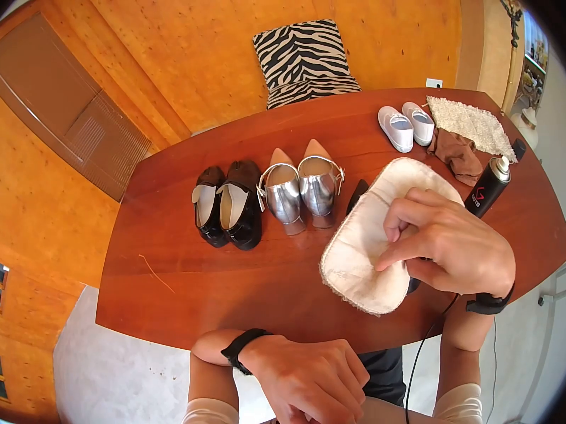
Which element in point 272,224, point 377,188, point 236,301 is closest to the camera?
point 377,188

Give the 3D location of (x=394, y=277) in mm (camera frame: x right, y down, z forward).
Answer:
(123, 69, 208)

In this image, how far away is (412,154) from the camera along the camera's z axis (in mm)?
478

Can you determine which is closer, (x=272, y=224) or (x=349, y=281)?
(x=349, y=281)

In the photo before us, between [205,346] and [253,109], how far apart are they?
2.075 m

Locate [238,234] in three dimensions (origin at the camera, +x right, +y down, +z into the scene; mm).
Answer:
(-92, 47, 449)

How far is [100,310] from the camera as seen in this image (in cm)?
50.2

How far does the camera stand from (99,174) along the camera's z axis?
4.452 ft

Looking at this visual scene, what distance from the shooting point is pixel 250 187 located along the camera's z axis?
18.83 inches

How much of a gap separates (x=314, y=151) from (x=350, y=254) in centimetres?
33.8

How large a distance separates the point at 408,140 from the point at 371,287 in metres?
0.406

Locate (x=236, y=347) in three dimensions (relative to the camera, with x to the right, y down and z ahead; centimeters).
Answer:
(-5.1, 15.5, 20.9)

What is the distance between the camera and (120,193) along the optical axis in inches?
63.80

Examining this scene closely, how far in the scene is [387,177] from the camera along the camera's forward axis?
0.238 metres

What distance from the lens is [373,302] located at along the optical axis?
8.85 inches

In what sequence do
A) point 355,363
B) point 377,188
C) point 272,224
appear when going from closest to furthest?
1. point 355,363
2. point 377,188
3. point 272,224

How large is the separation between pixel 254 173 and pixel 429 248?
453 mm

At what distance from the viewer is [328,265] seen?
253 mm

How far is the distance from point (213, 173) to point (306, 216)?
0.964 feet

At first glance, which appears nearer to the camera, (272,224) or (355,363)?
(355,363)

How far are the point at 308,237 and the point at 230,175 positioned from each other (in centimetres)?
26.1

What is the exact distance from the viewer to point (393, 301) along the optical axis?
0.219 m

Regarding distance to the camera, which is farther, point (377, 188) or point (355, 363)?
point (377, 188)
